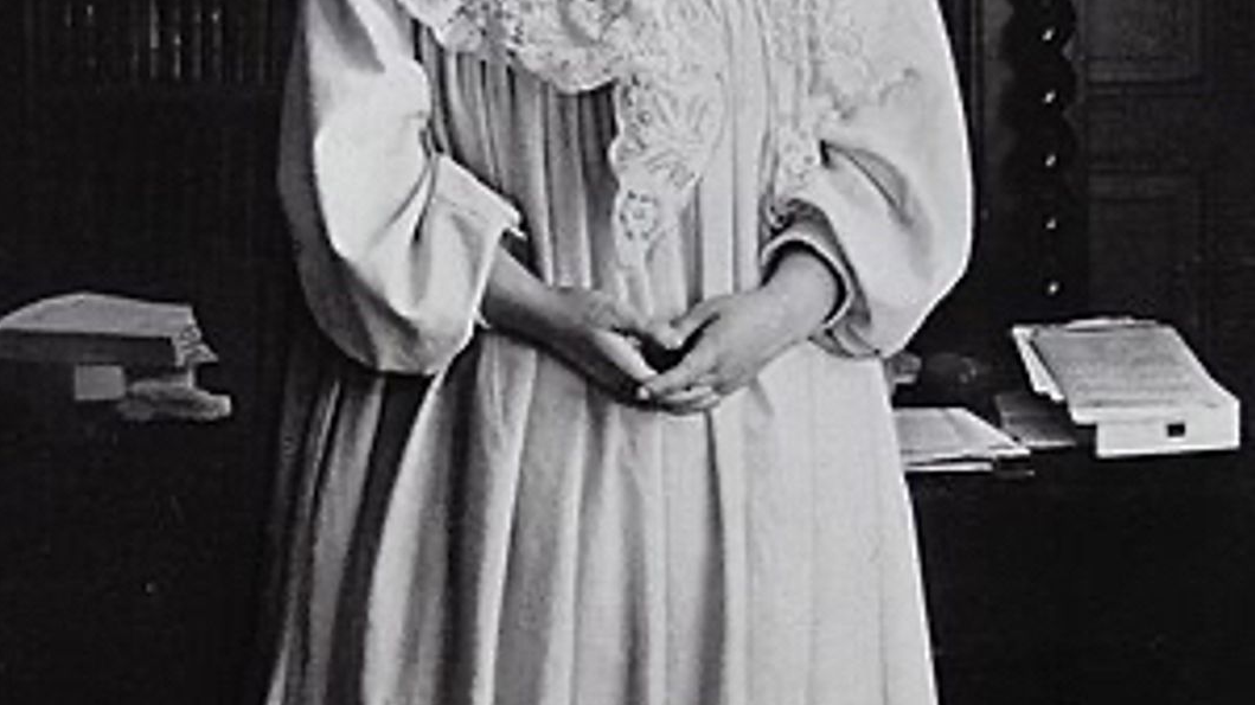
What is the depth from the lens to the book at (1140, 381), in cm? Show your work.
Opposite edges: (1014, 329), (1238, 447)
Physical span parallel to the image plane ≈ 17.6 cm
Span in the image = √((1238 - 1014)² + (447 - 329)²) = 253 px
Focal length ≈ 3250 px
Distance from the camera = focal length · physical span / span in the image = 3250 · 17.6 / 253 = 226.1 cm
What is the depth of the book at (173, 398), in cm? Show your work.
Opposite edges: (116, 400), (232, 403)
Physical span parallel to the image plane ≈ 8.1 cm
Span in the image = √((232 - 116)² + (403 - 400)²) = 116 px
Distance from the camera = focal length · physical span / span in the image = 3250 · 8.1 / 116 = 226.9 cm
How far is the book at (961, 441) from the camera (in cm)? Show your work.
Opposite edges: (899, 455), (1029, 451)
Physical span parallel to the image plane ≈ 9.0 cm
Span in the image = √((1029 - 899)² + (455 - 451)²) = 130 px
Distance from the camera = focal length · physical span / span in the image = 3250 · 9.0 / 130 = 225.0 cm
